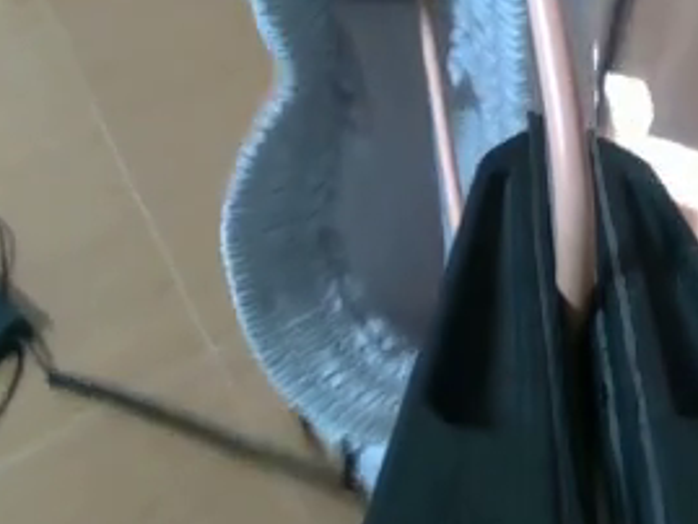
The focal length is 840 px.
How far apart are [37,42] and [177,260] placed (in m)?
0.581

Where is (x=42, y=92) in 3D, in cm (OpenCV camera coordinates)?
(-52.0, -29.8, 155.8)

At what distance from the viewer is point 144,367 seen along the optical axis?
1251 mm

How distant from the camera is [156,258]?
1341 millimetres

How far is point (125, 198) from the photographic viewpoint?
1410 mm

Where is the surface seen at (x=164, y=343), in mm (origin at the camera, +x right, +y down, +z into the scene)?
(-250, 112, 1265)

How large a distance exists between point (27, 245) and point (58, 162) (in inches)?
6.17

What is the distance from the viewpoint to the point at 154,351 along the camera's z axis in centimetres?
126.4

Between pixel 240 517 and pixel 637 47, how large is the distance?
2.769ft

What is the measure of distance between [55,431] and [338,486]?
392mm

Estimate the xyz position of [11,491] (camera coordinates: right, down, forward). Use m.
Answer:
(-0.420, 0.290, 1.194)

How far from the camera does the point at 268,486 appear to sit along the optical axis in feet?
3.720

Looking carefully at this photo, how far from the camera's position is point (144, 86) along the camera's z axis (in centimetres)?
152.8

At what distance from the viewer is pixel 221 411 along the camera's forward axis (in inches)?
47.17

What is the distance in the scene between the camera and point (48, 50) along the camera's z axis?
5.283 ft

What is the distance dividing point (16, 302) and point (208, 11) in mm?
620

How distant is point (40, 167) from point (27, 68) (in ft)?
0.776

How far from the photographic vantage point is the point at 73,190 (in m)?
1.436
